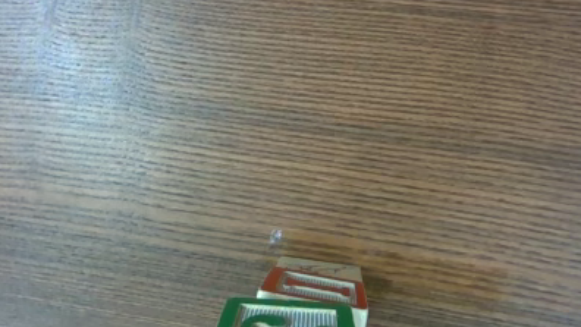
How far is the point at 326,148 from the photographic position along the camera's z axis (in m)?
0.18

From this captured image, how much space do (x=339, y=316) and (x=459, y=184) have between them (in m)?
0.09

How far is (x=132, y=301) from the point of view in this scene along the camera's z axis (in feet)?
0.63

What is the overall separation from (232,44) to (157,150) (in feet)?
0.17

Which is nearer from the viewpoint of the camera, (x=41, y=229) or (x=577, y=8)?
(x=577, y=8)

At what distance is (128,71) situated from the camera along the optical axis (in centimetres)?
19.1

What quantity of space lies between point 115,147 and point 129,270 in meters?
0.05

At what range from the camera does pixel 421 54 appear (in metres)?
0.18

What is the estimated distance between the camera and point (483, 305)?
0.18 m

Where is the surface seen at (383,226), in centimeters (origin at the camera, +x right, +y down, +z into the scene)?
(3.5, 2.4, 18.1)

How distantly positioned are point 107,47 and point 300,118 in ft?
0.27

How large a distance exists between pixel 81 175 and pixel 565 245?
189 millimetres

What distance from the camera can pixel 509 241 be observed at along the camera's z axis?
17.6cm

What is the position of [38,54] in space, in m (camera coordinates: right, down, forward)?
(-0.102, -0.044, 0.194)

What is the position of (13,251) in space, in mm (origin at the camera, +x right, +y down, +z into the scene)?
(-117, 37, 196)

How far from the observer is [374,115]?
18.1cm

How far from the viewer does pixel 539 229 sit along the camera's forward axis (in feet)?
0.57

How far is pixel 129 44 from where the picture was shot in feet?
0.62

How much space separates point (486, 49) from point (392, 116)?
0.135ft
